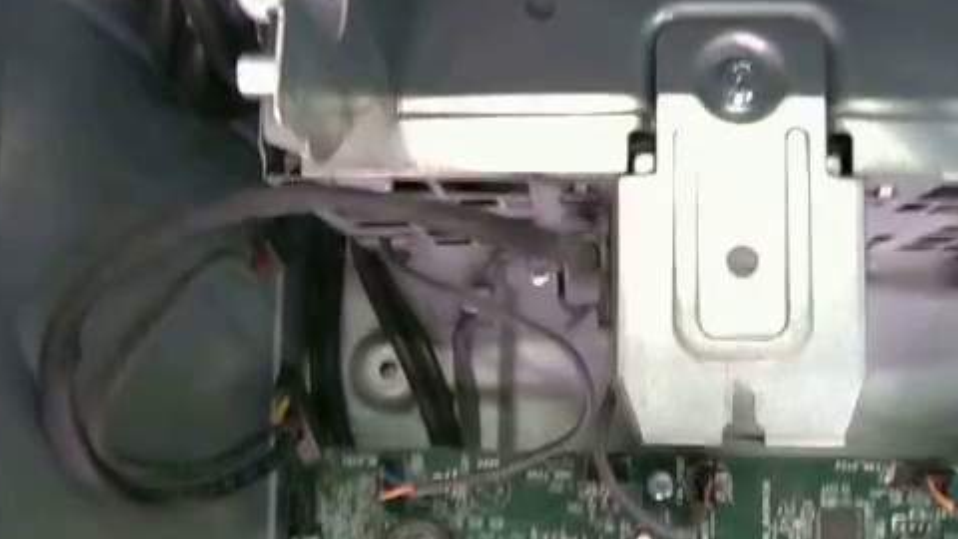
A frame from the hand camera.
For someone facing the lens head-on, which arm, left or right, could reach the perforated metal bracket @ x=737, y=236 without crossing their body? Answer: left
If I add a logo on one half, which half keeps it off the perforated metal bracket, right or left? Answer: left
